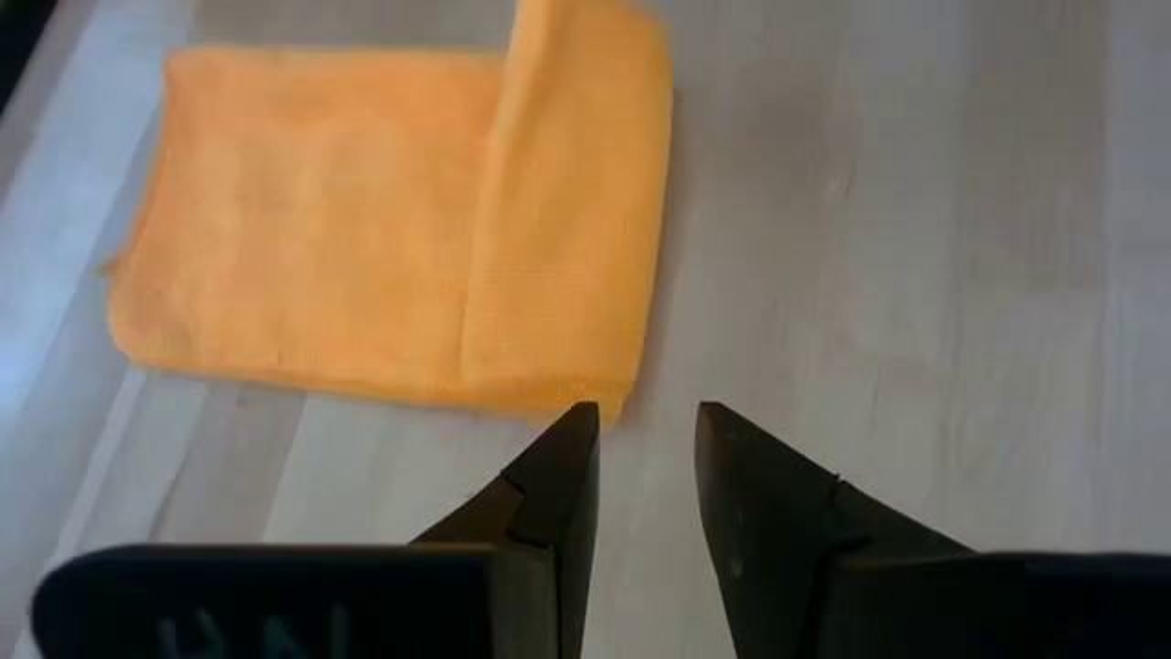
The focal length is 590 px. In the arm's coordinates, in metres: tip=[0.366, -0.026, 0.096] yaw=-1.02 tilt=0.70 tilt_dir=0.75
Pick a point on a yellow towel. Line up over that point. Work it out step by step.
Yellow towel: at (392, 248)
Going straight down, the gripper lands at: (670, 487)
Gap right in the picture ≈ -0.112 m
Gap up in the picture ≈ 0.100 m
Picture right, in the arm's axes = (cos(yaw), sin(yaw)) = (cos(-1.02), sin(-1.02)) = (0.523, -0.852)
Picture up, in the arm's axes = (-sin(yaw), cos(yaw)) = (0.852, 0.523)
Move = gap right × picture right + gap up × picture up = -0.112 × (0.523, -0.852) + 0.100 × (0.852, 0.523) = (0.027, 0.148) m
New position = tip + move = (0.366, -0.026) + (0.027, 0.148) = (0.393, 0.122) m
Length of the move = √(0.027² + 0.148²) = 0.150 m
Already lined up (within 0.02 m)? 0.150 ≥ 0.02, so no
